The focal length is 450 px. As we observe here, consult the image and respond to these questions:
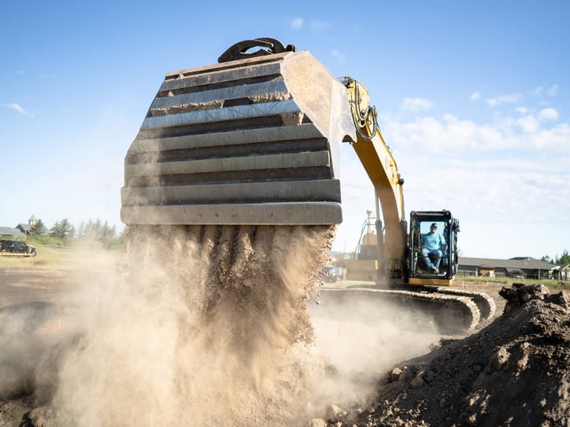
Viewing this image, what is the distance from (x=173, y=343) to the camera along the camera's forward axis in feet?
12.3

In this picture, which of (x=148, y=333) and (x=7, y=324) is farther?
(x=7, y=324)

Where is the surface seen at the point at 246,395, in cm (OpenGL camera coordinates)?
(-33, -157, -385)

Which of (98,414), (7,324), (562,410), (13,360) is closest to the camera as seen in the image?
(562,410)

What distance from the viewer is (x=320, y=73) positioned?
405cm

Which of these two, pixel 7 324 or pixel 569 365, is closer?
pixel 569 365

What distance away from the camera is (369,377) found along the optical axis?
15.8 feet

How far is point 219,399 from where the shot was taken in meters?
3.79

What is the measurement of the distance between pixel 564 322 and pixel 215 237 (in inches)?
119

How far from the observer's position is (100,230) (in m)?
9.12

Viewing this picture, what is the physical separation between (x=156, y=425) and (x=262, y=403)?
2.92 feet

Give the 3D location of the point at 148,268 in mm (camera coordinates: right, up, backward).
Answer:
(-1171, -469, -3839)

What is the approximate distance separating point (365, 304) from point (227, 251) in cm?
644

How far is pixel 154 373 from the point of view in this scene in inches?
145

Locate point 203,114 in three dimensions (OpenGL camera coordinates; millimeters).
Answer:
(-704, 855, -3857)

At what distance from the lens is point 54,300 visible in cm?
1227

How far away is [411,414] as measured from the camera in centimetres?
344

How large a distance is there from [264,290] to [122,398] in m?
1.51

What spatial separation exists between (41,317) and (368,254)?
7091 millimetres

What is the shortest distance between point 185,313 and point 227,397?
0.81 m

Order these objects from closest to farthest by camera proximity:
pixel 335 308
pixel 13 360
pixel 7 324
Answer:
pixel 13 360, pixel 7 324, pixel 335 308

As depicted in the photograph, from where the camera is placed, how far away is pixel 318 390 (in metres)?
4.30

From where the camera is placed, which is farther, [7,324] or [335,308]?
[335,308]
